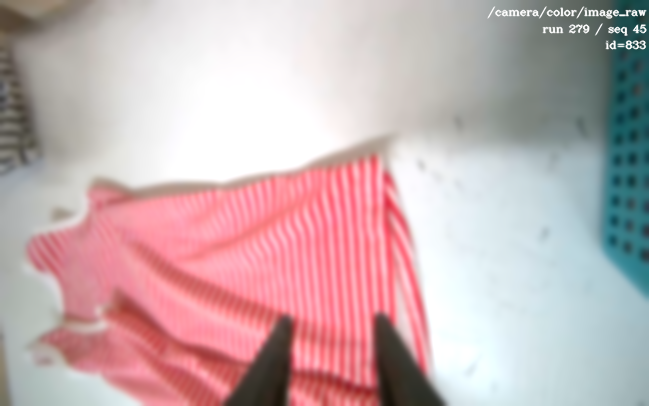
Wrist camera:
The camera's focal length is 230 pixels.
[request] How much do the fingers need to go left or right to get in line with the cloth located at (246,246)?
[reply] left 8.5 centimetres
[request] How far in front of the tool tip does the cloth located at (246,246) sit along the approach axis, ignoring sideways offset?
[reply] approximately 12.5 centimetres
